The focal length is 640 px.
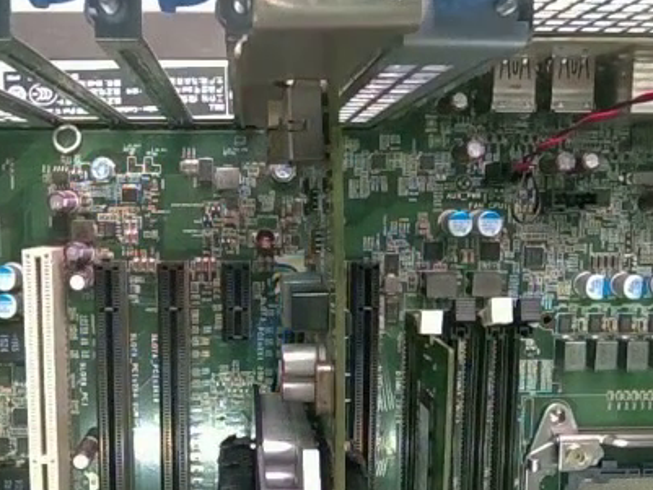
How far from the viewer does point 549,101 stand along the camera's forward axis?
0.666 feet

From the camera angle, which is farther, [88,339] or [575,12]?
[88,339]

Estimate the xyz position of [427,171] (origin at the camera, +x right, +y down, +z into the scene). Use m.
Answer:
(0.032, -0.024, 0.214)

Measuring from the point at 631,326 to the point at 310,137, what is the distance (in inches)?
6.04

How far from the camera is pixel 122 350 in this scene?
202 mm

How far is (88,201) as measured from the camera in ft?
0.656

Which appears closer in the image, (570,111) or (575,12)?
(575,12)

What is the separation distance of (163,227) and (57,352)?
2.05 inches

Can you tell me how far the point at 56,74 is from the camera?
4.93 inches

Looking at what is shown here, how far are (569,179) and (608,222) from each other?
2.0cm

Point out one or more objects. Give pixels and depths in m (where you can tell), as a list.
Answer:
- gpu [303, 371]
- green motherboard [171, 217]: 0.204 m

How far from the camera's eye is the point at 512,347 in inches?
8.49

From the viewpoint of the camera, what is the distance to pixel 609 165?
222 mm

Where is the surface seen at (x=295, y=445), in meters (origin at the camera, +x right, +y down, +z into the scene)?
(-0.006, 0.038, 0.121)

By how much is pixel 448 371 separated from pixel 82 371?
4.56 inches

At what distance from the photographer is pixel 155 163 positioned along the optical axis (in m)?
0.203

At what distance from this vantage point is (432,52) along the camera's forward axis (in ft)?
0.356

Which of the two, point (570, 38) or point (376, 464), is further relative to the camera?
point (376, 464)
